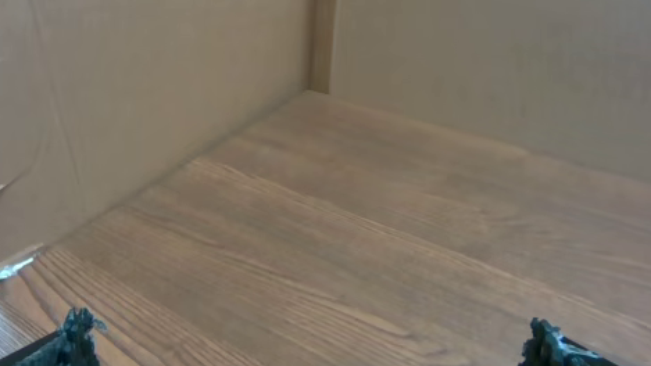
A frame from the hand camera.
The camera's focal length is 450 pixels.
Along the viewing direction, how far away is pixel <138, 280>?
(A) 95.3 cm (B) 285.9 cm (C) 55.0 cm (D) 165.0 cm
C
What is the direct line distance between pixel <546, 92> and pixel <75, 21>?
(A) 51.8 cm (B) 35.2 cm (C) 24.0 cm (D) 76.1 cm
D
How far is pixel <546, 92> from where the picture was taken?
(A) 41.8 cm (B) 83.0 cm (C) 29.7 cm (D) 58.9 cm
B
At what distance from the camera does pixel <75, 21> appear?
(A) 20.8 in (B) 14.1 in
A
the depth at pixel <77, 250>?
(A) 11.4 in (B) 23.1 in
B
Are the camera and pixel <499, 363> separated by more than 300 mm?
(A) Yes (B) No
A
